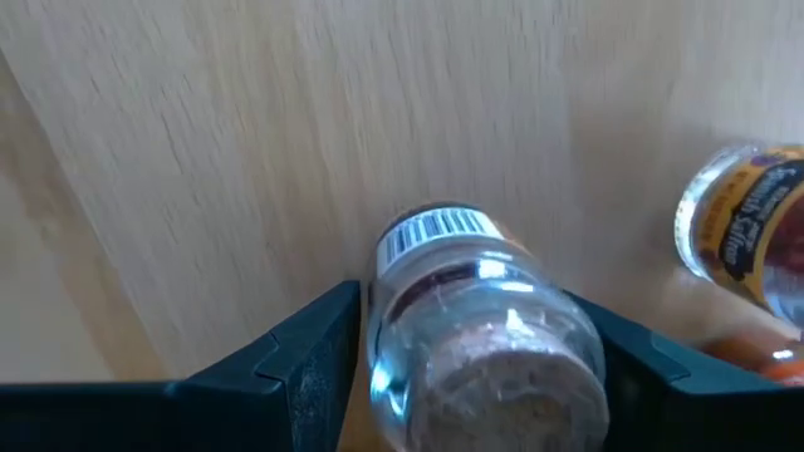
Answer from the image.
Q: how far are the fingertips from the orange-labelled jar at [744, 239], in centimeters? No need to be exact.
7 centimeters
